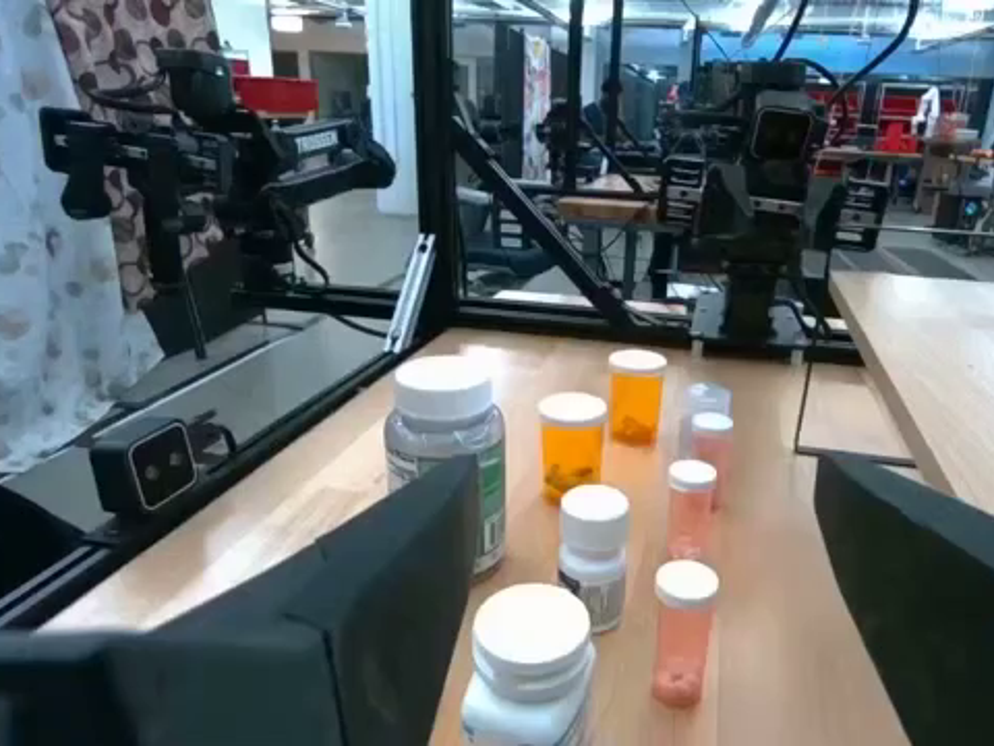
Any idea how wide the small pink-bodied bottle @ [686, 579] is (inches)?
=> Roughly 0.8 inches
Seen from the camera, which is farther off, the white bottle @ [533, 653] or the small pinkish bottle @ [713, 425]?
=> The small pinkish bottle
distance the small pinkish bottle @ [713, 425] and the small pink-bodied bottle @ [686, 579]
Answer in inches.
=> Roughly 6.3 inches
